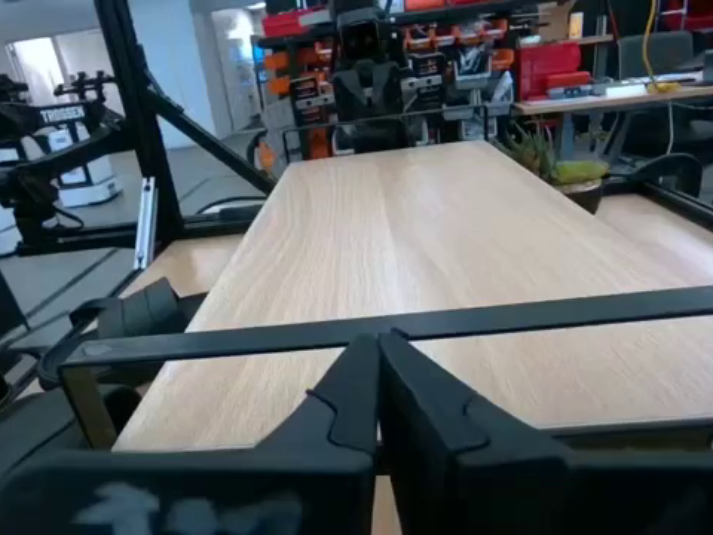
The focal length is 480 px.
Question: Checking: how far is the spot at pixel (x=709, y=296) from my camera right now, in centimeters? Reply in plain English.
Answer: Looks like 12.7 cm.

Question: Estimate how far from the lens the spot at pixel (x=473, y=33) is. Answer in centimeters. Reply in plain English.
Answer: 196.8 cm, roughly.

Question: Please tell me the depth of the spot at pixel (x=587, y=199) as seen from the camera. Answer in centimeters. Reply in plain English.
Answer: Estimated at 58.8 cm.

Question: In this photo, does the spot at pixel (x=277, y=283) lie less than 42 cm from the point the shot was taken from?
Answer: Yes.

